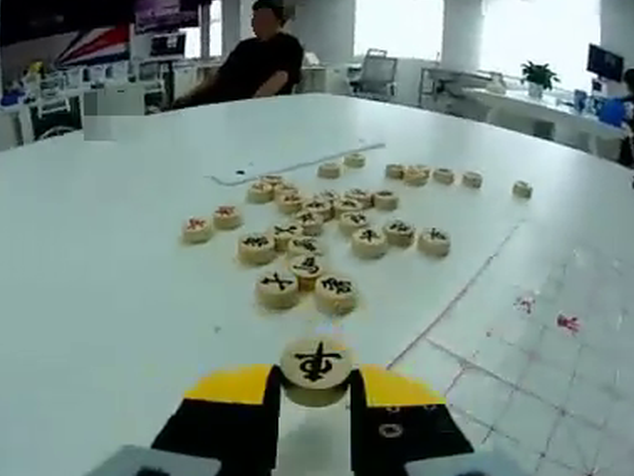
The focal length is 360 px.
**Question:** How far does the camera sit from pixel [113, 47]?
Options: 420.3 cm | 90.3 cm | 907.0 cm | 194.8 cm
**Answer:** 420.3 cm

**Question:** what depth is pixel [31, 319] at
Options: 75.2 cm | 17.5 cm | 36.3 cm | 8.5 cm
**Answer:** 17.5 cm

**Question:** Determine whether pixel [141, 201] is positioned farther from the camera than pixel [519, 307].
Options: No | Yes
**Answer:** Yes

**Question:** In this picture, how far from the camera is pixel [32, 409]?
Options: 6.1 cm | 12.0 cm | 23.6 cm | 46.6 cm
**Answer:** 12.0 cm

**Question:** Of pixel [519, 46] and pixel [321, 235], which sits deeper in the scene?
Options: pixel [519, 46] | pixel [321, 235]
**Answer:** pixel [519, 46]

